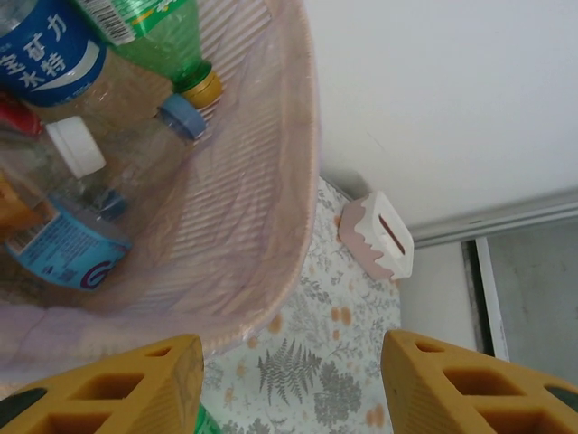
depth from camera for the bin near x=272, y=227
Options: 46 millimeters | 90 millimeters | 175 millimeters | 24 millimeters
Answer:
175 millimeters
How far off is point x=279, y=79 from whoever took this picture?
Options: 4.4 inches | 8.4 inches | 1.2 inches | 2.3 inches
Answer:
8.4 inches
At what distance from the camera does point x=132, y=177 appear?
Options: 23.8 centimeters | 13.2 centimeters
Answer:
23.8 centimeters
